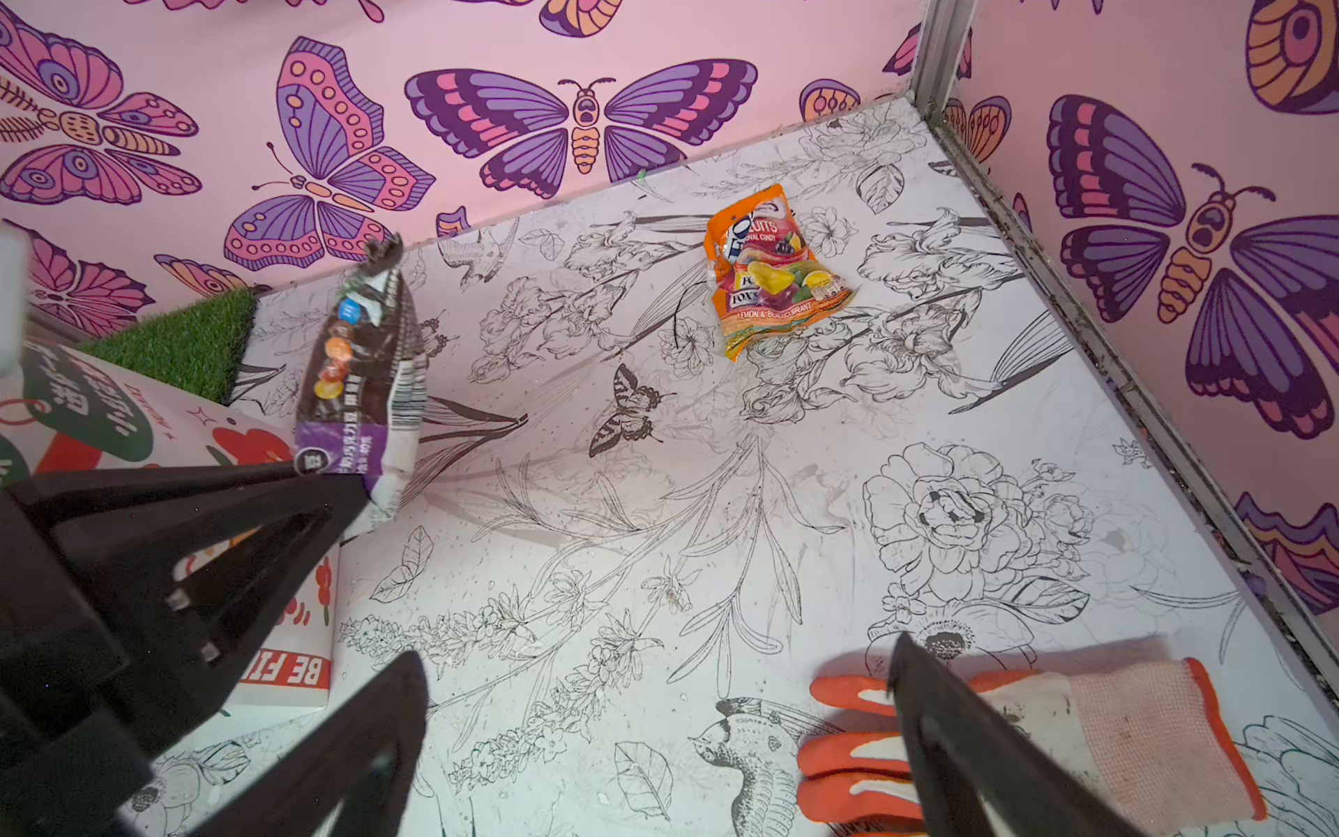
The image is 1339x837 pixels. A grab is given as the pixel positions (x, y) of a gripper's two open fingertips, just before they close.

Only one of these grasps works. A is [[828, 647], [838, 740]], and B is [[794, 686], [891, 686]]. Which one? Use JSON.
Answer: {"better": "B", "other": "blocked"}

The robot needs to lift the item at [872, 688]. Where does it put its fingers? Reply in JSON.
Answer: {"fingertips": [[784, 706], [900, 677]]}

